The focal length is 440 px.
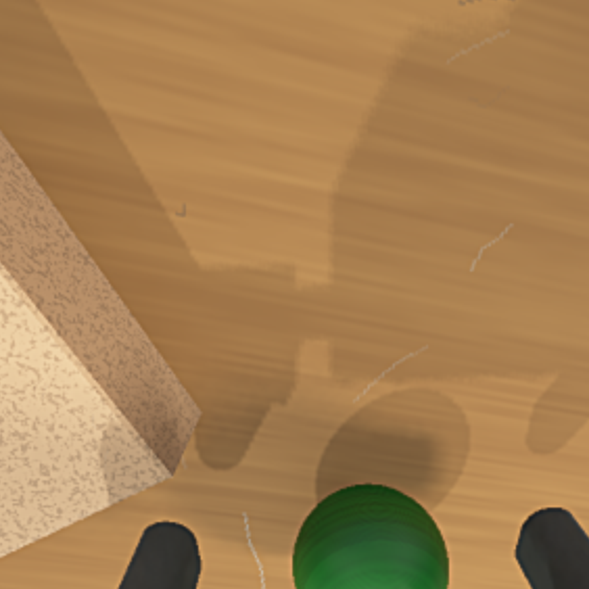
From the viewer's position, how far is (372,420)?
0.112 m

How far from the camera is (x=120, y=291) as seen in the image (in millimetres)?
106

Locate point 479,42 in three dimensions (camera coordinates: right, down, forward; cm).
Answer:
(3.6, -4.6, 9.5)

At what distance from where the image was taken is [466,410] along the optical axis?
111mm

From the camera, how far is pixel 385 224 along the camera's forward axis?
10.2 centimetres

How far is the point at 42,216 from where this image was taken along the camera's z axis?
0.096 meters

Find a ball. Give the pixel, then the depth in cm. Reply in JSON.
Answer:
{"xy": [370, 569], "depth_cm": 8.1}

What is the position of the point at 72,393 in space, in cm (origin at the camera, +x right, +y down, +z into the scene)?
(-4.0, 1.9, 8.0)

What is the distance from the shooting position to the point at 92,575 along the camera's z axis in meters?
0.124

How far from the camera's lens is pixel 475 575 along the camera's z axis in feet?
0.401

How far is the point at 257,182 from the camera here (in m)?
0.101
